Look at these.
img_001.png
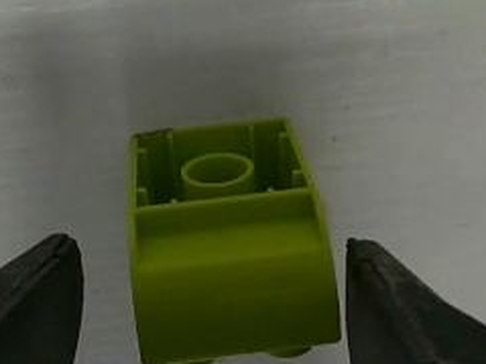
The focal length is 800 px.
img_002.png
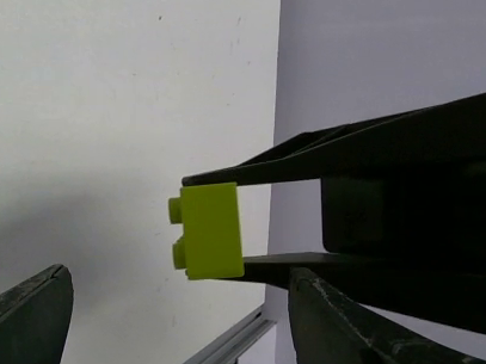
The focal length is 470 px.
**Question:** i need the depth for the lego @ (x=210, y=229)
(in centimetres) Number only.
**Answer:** 16.0

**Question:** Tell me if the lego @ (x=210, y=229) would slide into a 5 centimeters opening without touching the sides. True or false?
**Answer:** True.

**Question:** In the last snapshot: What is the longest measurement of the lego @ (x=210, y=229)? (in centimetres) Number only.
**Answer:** 3.2

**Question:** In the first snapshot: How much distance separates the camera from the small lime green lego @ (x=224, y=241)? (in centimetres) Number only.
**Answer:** 12.7

